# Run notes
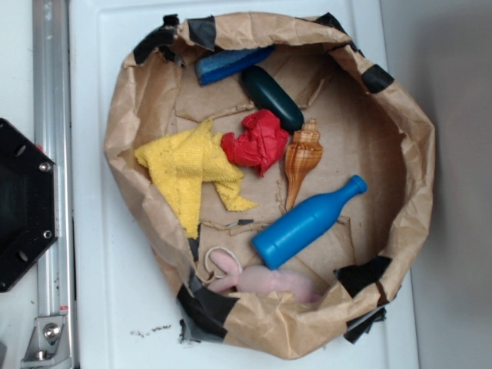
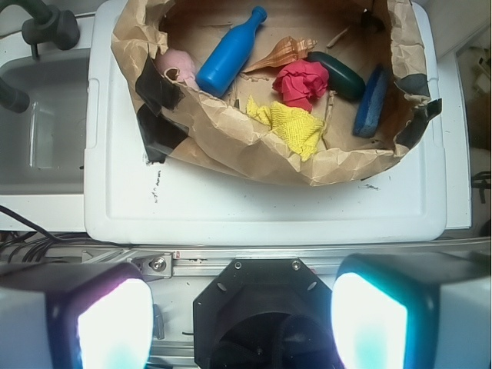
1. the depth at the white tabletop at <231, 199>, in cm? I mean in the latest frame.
27.3 cm.
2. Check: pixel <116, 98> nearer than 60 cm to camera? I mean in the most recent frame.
Yes.
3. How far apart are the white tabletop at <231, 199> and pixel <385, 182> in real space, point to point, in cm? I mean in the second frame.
16.9 cm.
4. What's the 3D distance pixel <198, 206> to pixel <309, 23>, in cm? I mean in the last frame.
23.9 cm.
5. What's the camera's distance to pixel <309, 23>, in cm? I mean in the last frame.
27.5 cm.
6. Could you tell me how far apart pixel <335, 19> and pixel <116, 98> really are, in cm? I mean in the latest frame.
26.5 cm.
